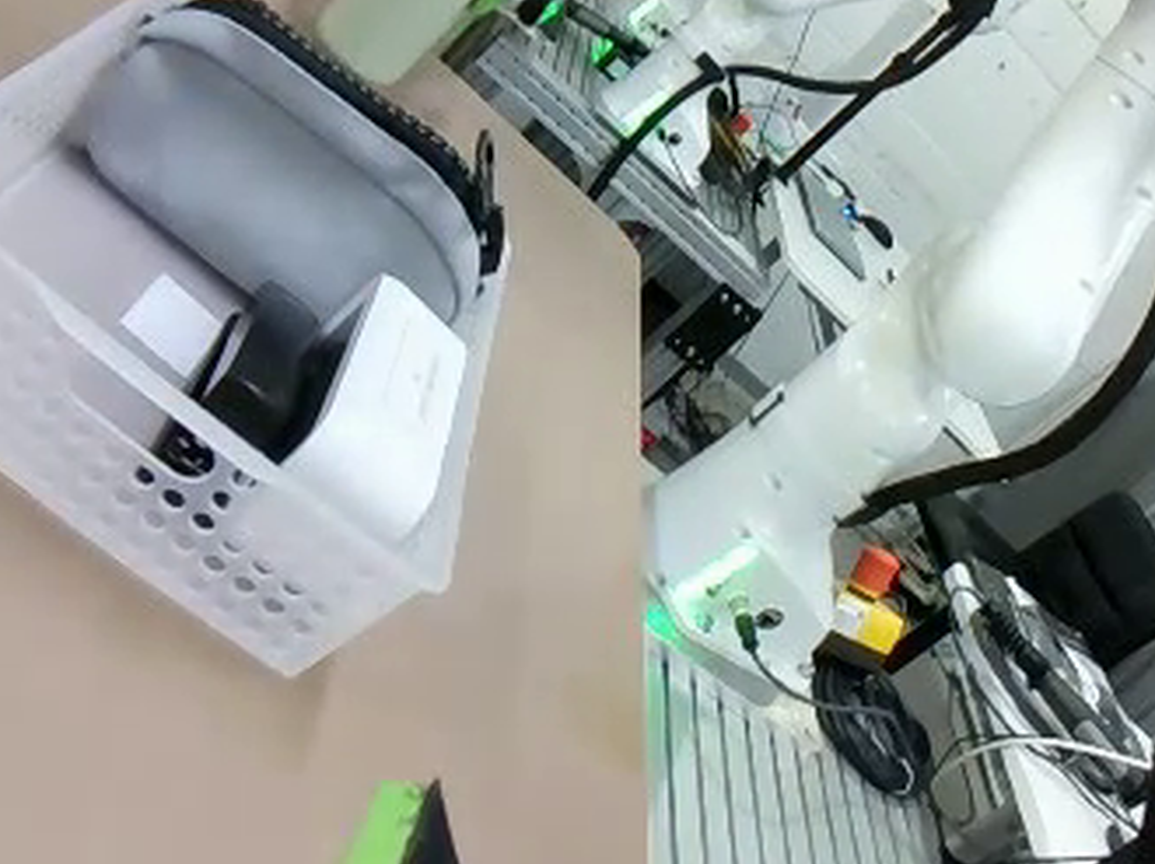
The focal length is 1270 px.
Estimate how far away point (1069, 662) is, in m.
1.437
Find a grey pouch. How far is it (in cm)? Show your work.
Position in the image: (232, 134)
Edges: (231, 282), (352, 77)
Size in pixels = sqrt((352 - 231)^2 + (282 - 77)^2) = 238 px
Physical size ≈ 10.8 cm
Depth = focal length * physical size / size in pixels = 1270 * 10.8 / 238 = 57.6 cm
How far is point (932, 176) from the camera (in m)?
3.523
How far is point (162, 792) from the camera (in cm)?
38.1
